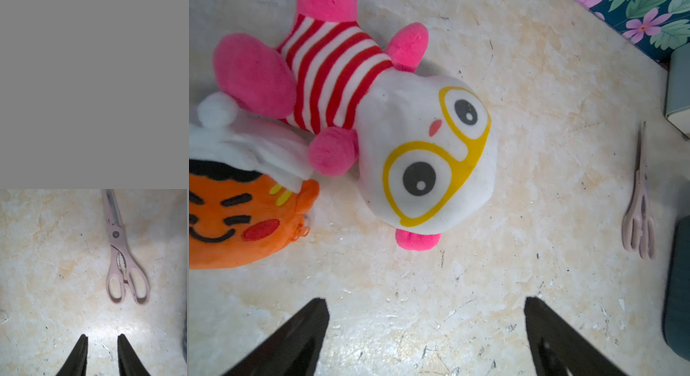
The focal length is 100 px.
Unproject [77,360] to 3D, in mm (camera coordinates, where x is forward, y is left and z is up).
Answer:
(66, 10, -45)

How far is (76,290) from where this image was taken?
21.7cm

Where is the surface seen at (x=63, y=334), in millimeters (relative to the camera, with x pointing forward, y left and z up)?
(244, 67, -111)

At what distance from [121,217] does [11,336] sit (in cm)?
37.3

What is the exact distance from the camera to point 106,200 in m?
0.174

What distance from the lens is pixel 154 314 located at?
187 millimetres

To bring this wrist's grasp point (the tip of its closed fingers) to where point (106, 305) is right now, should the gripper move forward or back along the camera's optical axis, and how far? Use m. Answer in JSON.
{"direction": "forward", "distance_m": 0.111}

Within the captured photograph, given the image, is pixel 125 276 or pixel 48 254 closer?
pixel 125 276

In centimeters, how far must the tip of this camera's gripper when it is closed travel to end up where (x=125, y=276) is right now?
12.1

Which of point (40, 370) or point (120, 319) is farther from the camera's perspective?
point (40, 370)

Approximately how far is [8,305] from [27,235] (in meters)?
0.170

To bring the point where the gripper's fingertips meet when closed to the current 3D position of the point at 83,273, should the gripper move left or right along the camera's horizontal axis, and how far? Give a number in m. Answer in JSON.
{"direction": "left", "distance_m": 0.023}

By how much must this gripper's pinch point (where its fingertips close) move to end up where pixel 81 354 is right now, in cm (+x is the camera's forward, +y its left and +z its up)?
(-2.1, 1.2, 0.2)

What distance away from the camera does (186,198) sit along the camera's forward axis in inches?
5.87

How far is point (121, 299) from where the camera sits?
0.192m

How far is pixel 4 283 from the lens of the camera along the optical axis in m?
0.260

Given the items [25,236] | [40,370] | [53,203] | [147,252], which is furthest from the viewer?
[40,370]

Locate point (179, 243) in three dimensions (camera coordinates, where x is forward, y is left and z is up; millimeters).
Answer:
(160, -136, 57)

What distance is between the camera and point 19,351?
289 millimetres

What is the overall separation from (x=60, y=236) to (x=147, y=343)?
0.258 metres

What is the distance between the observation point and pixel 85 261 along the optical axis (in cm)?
20.1

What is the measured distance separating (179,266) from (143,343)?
14.5cm

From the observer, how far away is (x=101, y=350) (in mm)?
226

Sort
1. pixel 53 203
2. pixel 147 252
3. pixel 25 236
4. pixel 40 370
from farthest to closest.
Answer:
pixel 40 370 → pixel 25 236 → pixel 53 203 → pixel 147 252

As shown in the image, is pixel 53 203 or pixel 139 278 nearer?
pixel 139 278

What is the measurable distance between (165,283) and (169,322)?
0.217 ft

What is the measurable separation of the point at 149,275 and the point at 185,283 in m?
0.057
